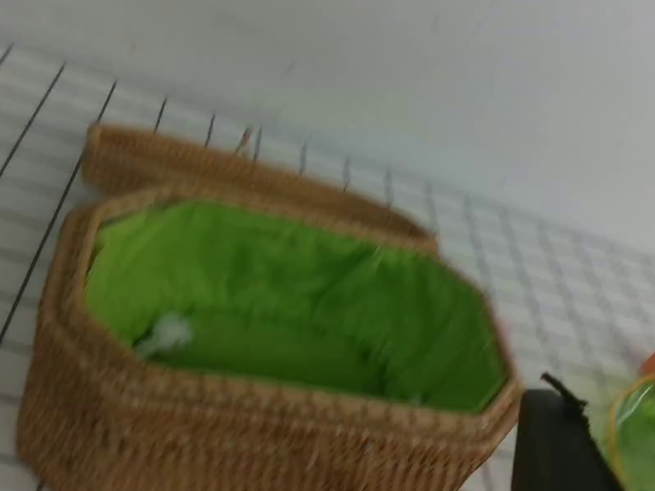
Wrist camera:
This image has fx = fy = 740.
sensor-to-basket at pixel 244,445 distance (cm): 37.2
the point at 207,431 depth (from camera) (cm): 36.0
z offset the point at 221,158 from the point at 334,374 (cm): 12.9
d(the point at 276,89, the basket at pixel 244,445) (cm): 47.3
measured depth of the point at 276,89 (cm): 76.7
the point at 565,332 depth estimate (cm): 72.7
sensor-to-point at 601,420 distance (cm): 64.3
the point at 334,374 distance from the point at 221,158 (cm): 23.3
